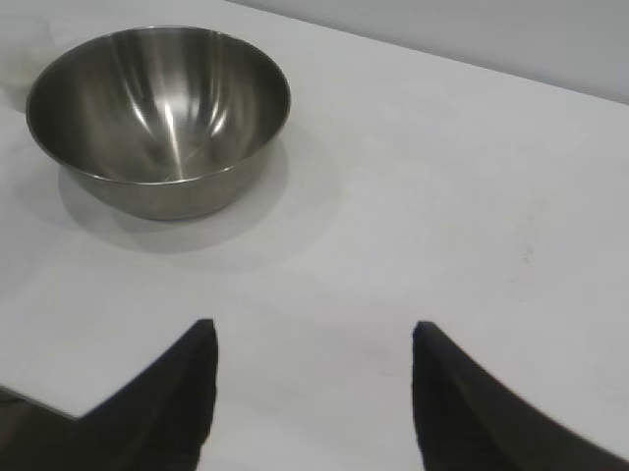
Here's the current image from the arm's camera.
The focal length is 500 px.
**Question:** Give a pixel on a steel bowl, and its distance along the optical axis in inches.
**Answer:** column 162, row 108, 20.9 inches

